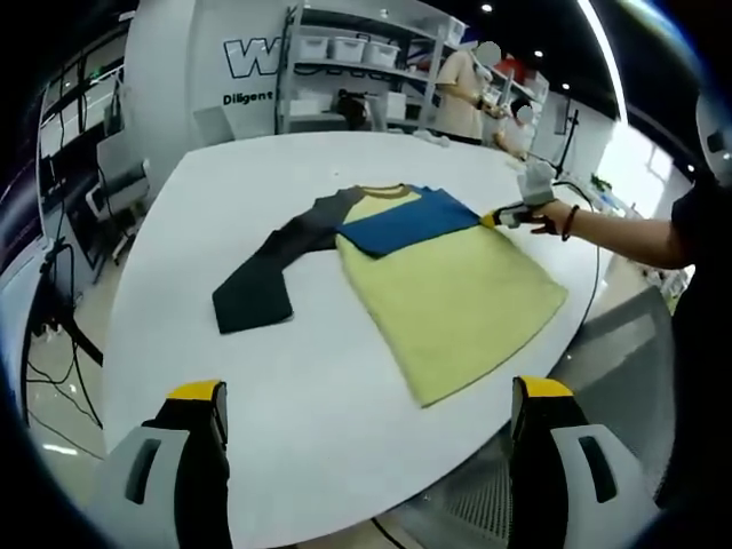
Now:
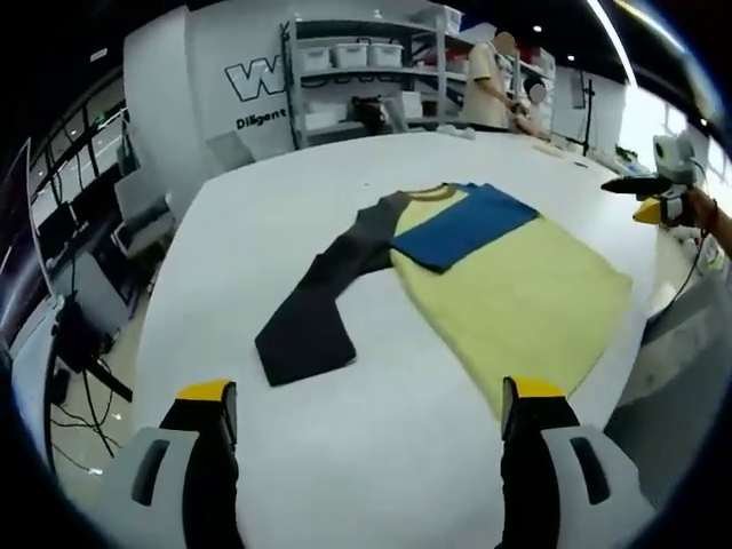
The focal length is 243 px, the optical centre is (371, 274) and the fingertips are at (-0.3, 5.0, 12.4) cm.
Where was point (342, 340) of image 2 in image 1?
[283, 302]
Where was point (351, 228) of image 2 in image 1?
[307, 212]
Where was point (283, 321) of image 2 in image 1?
[237, 281]
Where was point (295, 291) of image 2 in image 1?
[251, 258]
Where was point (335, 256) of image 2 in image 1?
[288, 234]
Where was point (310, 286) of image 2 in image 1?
[263, 256]
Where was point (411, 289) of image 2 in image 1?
[348, 270]
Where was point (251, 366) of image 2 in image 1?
[206, 316]
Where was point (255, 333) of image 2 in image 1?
[213, 289]
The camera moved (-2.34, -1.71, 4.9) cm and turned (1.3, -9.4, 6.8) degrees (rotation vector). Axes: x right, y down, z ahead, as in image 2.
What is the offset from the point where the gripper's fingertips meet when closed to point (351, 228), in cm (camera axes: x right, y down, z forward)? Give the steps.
In image 1: (307, 212)
Lens distortion: small
Without the rotation = (307, 212) rotated by (-1.3, 9.4, -6.8) degrees = (342, 225)
Shift in x = 342 - 351 = -9 px, too small to triangulate
Depth by eye ~ 36.1 cm
Right of the camera ~ -2.9 cm
Down from the camera ~ -7.0 cm
Offset = (right, down, depth) - fingertips = (-2.9, -7.0, 36.1) - (-0.3, 5.0, 12.4) = (-2.6, -12.0, 23.7) cm
Is that point where the fingertips would close? no
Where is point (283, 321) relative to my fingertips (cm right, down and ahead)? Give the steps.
In image 1: (237, 281)
Lens distortion: noticeable, but triangulation still works here
Without the rotation = (237, 281) rotated by (-1.3, 9.4, -6.8) degrees = (287, 298)
Shift in y = 298 - 321 = -23 px
Pixels from centre = 298 - 274 = 24 px
Depth = (focal length * move down - pixels from centre * move ahead) / shift = (243 * (-1.71) - 24 * 4.9) / (-23) = (-415.53 - 117.6) / (-23) = -533.13 / (-23) = 23.2 cm
Right of the camera ~ -9.0 cm
Down from the camera ~ 4.8 cm
Offset = (right, down, depth) - fingertips = (-9.0, 4.8, 23.2) - (-0.3, 5.0, 12.4) = (-8.7, -0.2, 10.8) cm
Is that point where the fingertips would close? no
